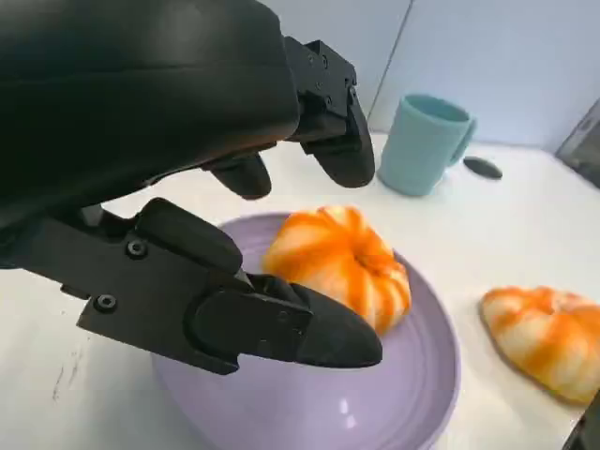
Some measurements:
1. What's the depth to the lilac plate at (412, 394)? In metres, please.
0.236 m
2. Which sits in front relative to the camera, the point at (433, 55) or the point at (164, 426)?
the point at (164, 426)
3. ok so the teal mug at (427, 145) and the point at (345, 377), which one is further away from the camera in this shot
the teal mug at (427, 145)
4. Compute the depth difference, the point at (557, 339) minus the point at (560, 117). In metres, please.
-0.326 m
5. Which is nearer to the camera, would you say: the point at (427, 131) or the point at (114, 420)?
the point at (114, 420)
